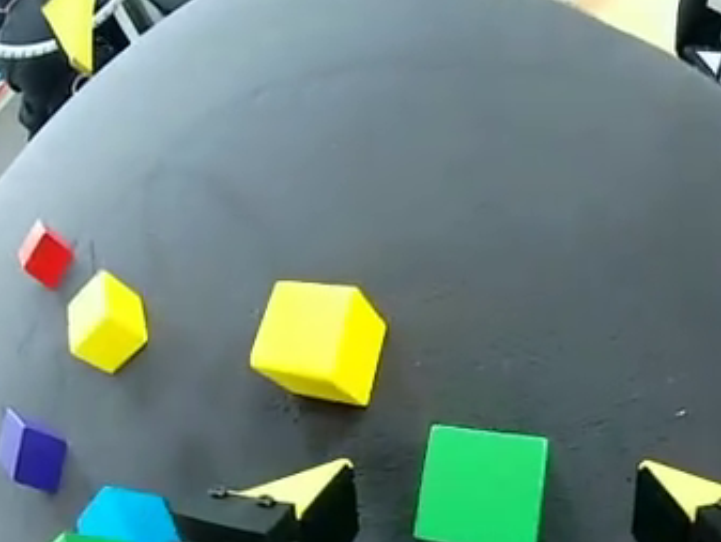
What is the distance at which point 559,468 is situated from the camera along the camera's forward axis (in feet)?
0.38

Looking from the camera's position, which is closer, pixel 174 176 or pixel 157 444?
pixel 157 444

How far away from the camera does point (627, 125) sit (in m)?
0.17

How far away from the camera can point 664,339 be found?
122 mm

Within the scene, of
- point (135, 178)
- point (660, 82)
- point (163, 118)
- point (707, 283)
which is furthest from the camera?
point (163, 118)

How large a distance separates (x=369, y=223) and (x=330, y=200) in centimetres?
2.6

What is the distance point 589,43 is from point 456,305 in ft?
0.59

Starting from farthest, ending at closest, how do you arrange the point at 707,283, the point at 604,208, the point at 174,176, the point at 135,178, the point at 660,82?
the point at 135,178 > the point at 174,176 > the point at 660,82 > the point at 604,208 > the point at 707,283

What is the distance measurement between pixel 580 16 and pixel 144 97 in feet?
1.20

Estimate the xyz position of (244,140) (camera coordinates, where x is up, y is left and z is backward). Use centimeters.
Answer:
(7.6, 7.2, -25.7)

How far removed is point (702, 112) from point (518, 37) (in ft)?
0.38

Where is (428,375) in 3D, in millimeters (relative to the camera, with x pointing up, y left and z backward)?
(-35, -22, -146)

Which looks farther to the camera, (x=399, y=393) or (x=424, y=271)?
(x=424, y=271)

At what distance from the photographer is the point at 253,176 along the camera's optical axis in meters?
0.23

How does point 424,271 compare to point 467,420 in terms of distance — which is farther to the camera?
point 424,271

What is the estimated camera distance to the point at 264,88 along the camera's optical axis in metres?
0.28

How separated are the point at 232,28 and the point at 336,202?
29.1 centimetres

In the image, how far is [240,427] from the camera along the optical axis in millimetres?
162

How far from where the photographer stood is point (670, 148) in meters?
0.16

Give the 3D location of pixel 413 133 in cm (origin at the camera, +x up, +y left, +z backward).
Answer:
(6.6, -2.3, -20.9)

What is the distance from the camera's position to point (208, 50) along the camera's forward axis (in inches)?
14.43

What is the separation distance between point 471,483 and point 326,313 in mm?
64

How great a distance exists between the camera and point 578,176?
16.6 cm
